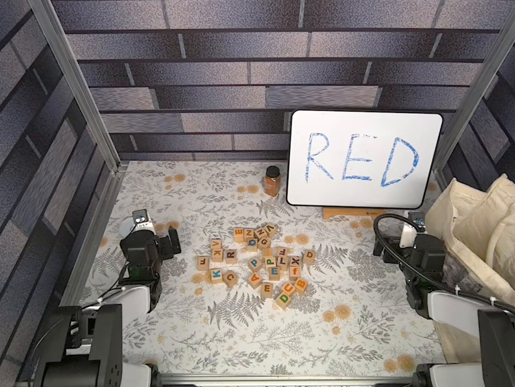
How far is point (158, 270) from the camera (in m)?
0.76
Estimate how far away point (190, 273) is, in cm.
96.2
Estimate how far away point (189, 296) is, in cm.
91.7
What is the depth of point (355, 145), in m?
0.96
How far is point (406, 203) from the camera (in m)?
1.03
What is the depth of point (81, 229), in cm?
106.1
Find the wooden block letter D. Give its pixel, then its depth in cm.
(282, 300), 88.1 cm
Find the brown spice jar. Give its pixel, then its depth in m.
(272, 179), 1.081 m
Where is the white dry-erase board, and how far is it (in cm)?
(336, 158), 98.0 cm
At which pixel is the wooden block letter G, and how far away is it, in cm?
(230, 278), 91.9 cm
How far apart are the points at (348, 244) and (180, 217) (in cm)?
53.3
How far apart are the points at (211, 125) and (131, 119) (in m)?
0.27
